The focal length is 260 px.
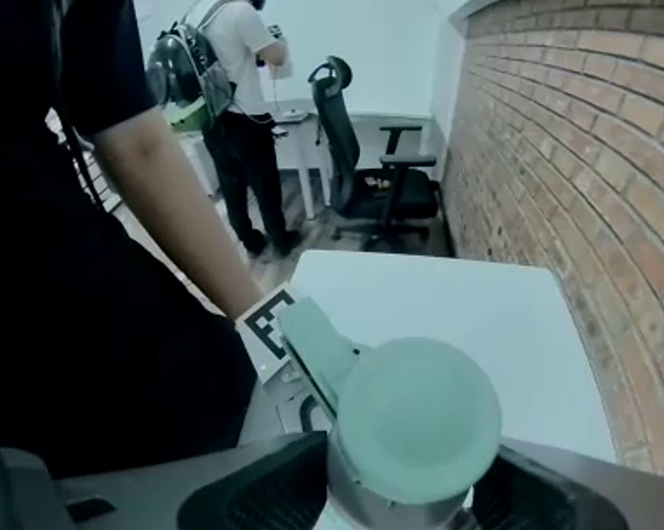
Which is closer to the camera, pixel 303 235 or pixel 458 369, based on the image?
pixel 458 369

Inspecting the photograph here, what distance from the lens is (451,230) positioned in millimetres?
1643

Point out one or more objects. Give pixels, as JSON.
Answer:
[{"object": "backpack", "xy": [178, 72]}]

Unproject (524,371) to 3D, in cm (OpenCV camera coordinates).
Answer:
(31.3, 17.1, 33.1)

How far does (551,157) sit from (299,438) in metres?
0.78

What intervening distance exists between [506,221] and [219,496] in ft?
3.22

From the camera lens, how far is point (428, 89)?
1.78 m

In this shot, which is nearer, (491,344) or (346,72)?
(491,344)

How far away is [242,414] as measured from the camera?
37.7cm

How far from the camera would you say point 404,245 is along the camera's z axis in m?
1.70

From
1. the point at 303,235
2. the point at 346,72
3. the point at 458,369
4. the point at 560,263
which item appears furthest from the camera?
the point at 303,235

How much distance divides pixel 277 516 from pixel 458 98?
232.2 centimetres

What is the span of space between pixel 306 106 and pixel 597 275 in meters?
2.07

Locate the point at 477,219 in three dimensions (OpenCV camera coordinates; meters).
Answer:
(0.661, -0.233, 1.104)

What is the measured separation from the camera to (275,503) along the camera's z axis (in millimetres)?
59

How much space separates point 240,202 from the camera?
168.6cm

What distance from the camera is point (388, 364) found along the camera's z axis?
2.45 inches

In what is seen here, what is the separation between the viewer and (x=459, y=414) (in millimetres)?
50
